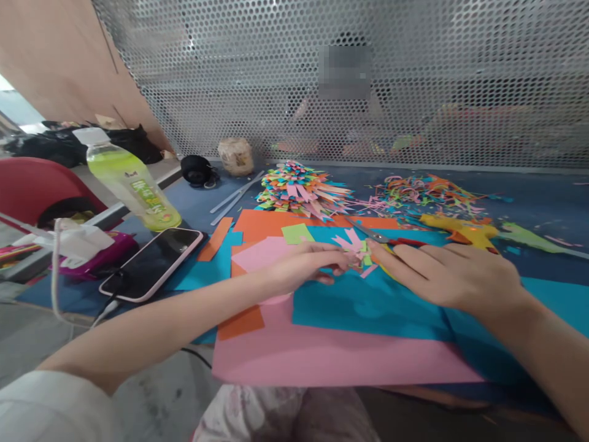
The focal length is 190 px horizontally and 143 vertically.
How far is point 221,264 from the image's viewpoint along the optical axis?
283mm

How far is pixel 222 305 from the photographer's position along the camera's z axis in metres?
0.180

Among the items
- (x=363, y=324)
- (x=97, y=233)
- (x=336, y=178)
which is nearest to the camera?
(x=363, y=324)

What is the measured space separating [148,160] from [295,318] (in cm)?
314.9

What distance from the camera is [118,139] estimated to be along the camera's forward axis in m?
2.136

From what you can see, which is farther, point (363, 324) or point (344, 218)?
point (344, 218)

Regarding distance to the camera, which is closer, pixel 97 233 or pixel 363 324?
pixel 363 324

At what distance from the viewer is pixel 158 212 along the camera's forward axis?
1.013 feet

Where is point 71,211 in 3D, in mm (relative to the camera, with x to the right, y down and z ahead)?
(-1003, -60, 764)

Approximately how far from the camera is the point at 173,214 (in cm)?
33.7

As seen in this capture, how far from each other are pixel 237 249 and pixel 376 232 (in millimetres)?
244

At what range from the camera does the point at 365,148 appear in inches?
25.07

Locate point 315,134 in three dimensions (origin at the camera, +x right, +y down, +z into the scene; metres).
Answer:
(0.064, -0.354, 0.610)

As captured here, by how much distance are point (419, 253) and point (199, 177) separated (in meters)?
0.492

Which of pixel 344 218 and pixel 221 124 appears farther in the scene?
pixel 221 124

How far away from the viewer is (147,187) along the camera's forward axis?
0.275 metres

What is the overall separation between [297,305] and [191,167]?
1.561 ft

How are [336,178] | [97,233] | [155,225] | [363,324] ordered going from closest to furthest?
[363,324] < [97,233] < [155,225] < [336,178]

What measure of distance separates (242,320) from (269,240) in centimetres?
15.6

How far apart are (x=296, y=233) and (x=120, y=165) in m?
0.290

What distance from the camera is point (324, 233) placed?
35.0 cm

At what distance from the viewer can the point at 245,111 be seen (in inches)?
21.56

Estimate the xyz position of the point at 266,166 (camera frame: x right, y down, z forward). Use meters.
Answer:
(-0.090, -0.226, 0.594)
